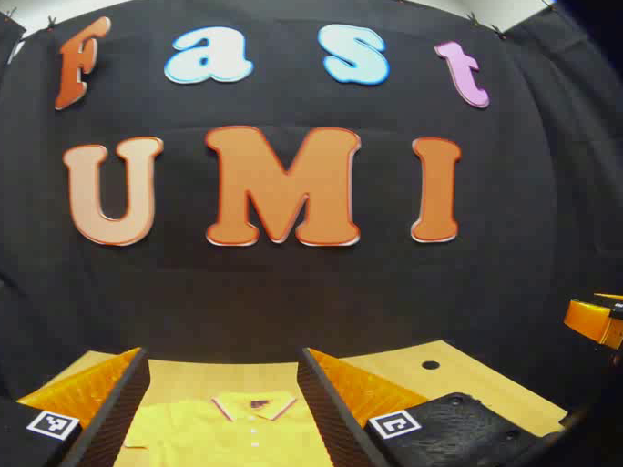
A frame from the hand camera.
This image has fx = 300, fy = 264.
Measured from the camera, the point at (260, 438) is 0.43 metres away.
The straight-line distance between the point at (78, 327) and the point at (416, 333) is 1.01 metres.
Between the point at (372, 351) and the point at (286, 44), the object deeper in the scene is the point at (372, 351).
Measured point to point, the point at (280, 275) and the point at (286, 44) are 0.71 metres apart.
The distance between the lens and the point at (280, 275) is 0.72 metres.
The point at (250, 272) sits 0.72 metres from the camera.
